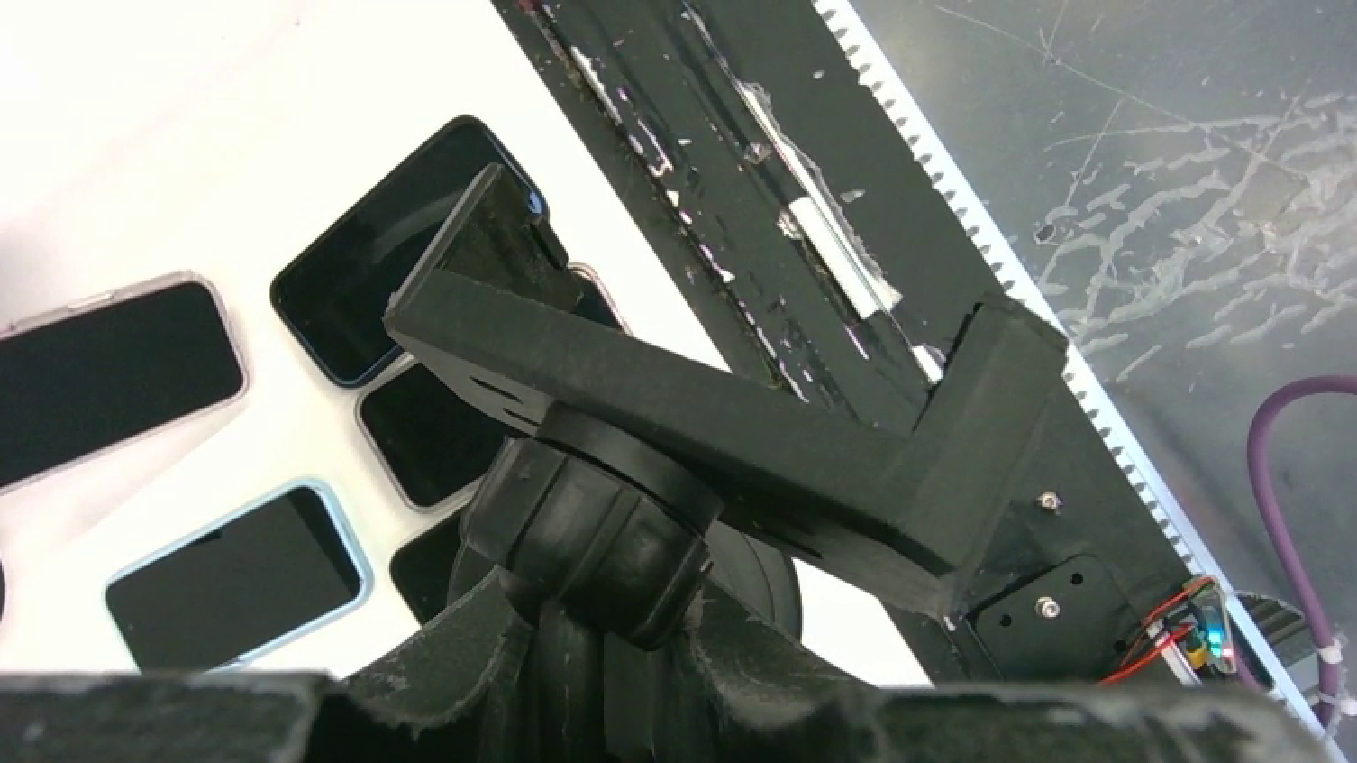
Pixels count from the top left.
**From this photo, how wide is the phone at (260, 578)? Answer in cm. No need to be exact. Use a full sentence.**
The true width of the phone at (260, 578) is 7 cm.

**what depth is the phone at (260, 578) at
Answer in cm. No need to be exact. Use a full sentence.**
In this image, the depth of the phone at (260, 578) is roughly 43 cm.

